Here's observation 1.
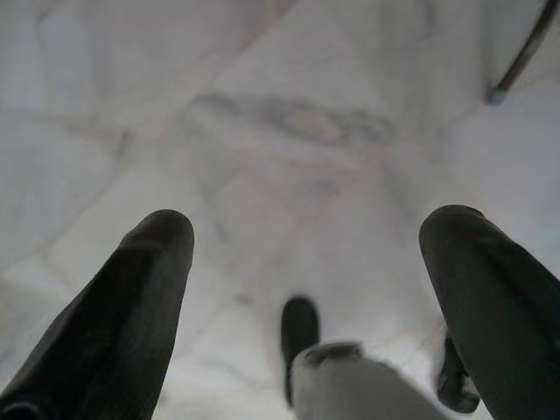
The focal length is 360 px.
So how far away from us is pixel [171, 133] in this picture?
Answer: 64.6 centimetres
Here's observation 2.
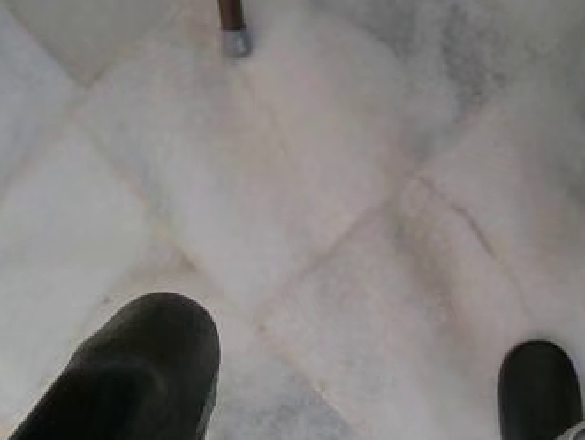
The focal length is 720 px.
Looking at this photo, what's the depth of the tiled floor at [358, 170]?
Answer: 62.3 centimetres
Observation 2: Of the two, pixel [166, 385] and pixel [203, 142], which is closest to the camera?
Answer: Pixel [166, 385]
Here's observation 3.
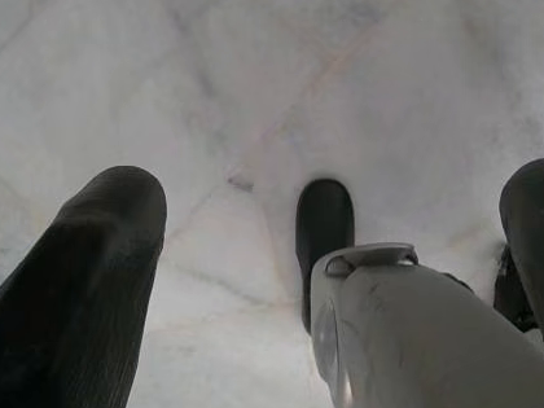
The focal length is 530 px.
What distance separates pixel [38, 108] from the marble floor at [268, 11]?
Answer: 29.7 centimetres
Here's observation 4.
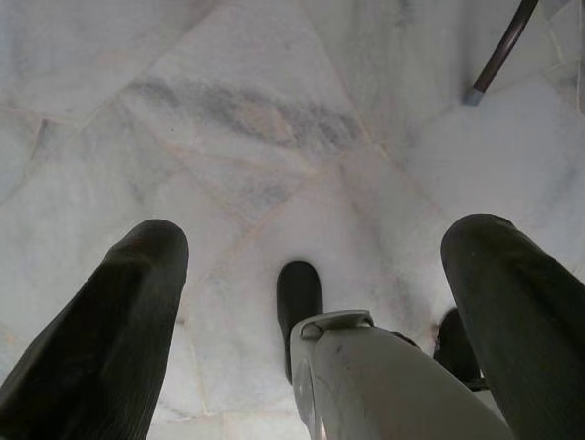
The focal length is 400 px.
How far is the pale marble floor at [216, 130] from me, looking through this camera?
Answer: 61.9 centimetres
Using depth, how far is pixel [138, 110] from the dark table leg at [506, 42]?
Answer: 55.1 centimetres
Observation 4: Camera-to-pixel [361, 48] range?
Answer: 63.4 centimetres
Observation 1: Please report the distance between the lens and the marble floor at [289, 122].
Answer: 64.0 centimetres
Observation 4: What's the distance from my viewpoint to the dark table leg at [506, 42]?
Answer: 55.9 centimetres
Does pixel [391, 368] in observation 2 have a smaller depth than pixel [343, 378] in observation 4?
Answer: No
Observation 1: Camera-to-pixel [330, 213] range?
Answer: 62.6 centimetres
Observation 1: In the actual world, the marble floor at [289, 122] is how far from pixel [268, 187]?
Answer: 12.5 centimetres
